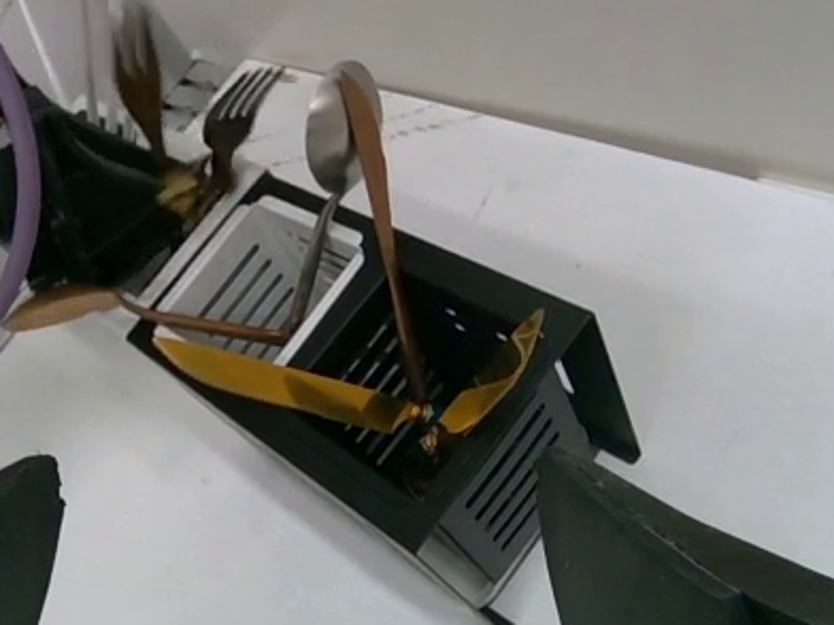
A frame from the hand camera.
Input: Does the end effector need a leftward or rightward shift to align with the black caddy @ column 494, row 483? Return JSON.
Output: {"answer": "right"}
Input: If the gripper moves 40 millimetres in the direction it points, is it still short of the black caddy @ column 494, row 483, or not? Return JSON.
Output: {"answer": true}
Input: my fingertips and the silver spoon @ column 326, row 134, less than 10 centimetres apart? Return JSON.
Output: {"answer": false}
